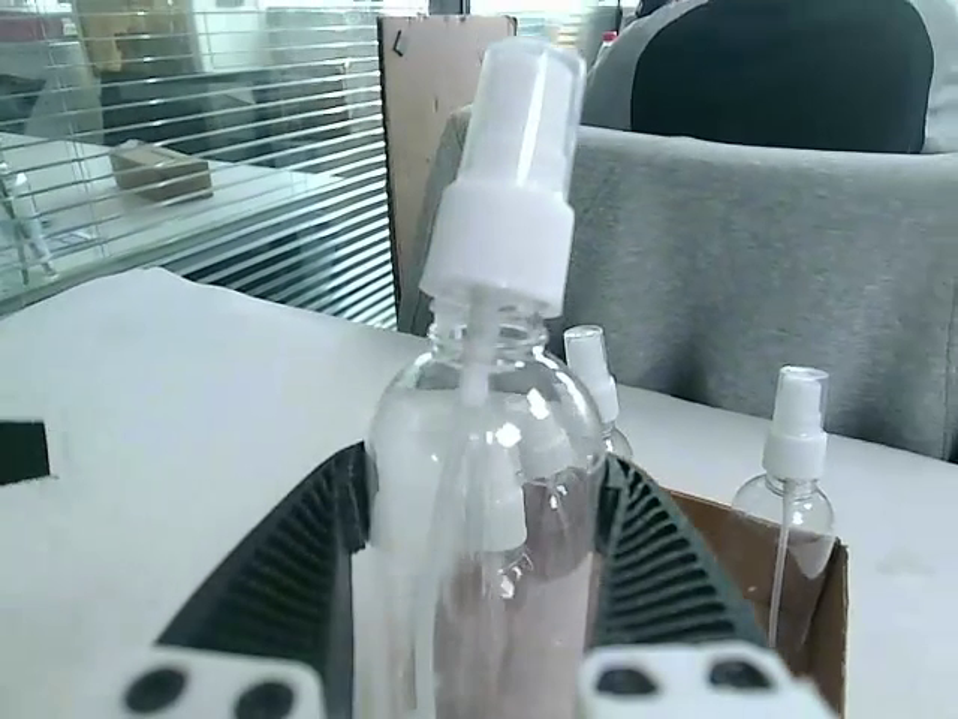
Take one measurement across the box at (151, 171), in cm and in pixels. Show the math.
Real size ≈ 14.4 cm
Edge pixels: (111, 159), (211, 191)
Size in pixels = sqrt((211 - 111)^2 + (191 - 159)^2) = 105 px
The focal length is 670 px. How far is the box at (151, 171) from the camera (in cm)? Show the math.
Distance = focal length * real size / size in pixels = 670 * 14.4 / 105 = 91.9 cm
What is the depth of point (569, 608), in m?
0.124
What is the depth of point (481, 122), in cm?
10.9
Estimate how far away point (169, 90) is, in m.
0.924
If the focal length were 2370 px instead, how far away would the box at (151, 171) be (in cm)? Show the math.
Distance = focal length * real size / size in pixels = 2370 * 14.4 / 105 = 325.0 cm
